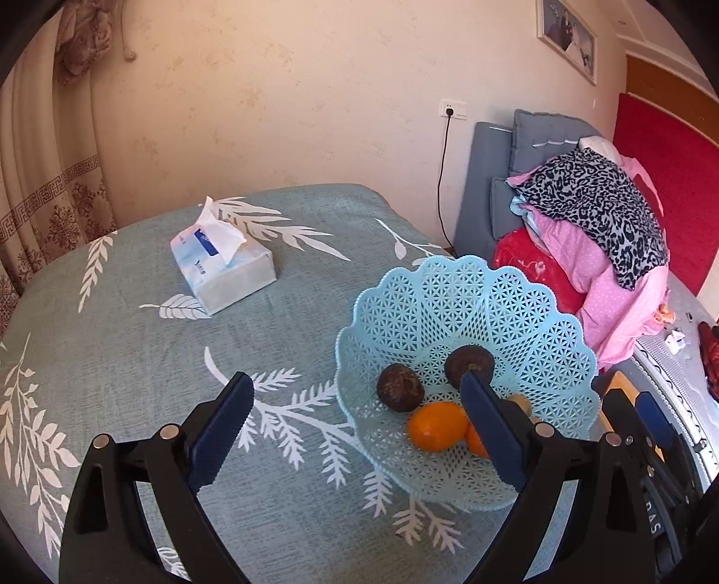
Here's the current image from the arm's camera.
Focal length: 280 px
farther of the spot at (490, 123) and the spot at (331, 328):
The spot at (490, 123).
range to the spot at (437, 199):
1.378 m.
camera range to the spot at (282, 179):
1.008 m.
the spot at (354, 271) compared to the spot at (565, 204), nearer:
The spot at (354, 271).
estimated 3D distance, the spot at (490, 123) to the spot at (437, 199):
0.545 m.
